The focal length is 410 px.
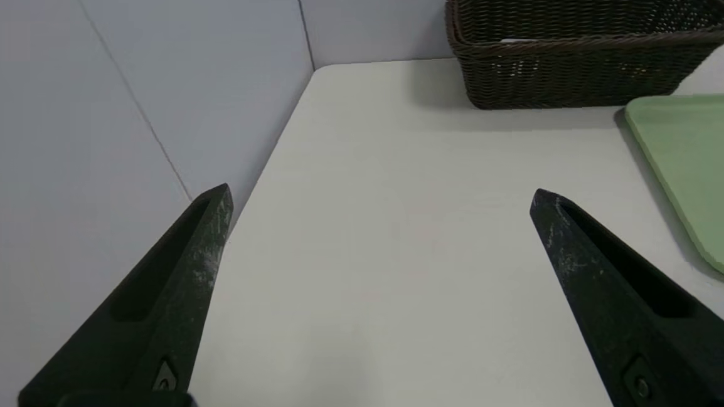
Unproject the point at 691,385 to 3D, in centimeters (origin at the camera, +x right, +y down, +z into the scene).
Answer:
(5.1, 2.8, 6.3)

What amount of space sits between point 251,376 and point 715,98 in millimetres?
571

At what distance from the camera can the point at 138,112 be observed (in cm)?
31.9

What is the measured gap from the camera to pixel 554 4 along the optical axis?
0.56m

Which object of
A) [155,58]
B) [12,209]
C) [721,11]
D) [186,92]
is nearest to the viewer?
[12,209]

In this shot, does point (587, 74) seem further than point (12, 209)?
Yes

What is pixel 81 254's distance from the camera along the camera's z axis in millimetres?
272

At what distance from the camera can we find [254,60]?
503 millimetres

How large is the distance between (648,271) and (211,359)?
322 millimetres

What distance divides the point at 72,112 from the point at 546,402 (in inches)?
14.56

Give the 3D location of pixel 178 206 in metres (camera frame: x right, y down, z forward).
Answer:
(-0.170, 0.002, 0.370)

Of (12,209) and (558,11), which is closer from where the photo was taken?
(12,209)

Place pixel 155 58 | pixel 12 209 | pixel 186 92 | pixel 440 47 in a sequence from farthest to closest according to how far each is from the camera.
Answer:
pixel 440 47, pixel 186 92, pixel 155 58, pixel 12 209

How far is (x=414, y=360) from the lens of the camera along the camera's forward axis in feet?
0.99

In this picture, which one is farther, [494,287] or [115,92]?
[494,287]

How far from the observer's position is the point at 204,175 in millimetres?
411

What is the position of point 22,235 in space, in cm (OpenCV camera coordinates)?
(-20.3, 1.9, 23.3)

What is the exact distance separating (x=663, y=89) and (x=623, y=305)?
515mm

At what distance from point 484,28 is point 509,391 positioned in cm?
50.6

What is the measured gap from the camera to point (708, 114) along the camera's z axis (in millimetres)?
461

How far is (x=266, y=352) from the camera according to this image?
322 millimetres

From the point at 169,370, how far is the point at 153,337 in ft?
0.03

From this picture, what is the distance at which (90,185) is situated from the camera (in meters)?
0.28
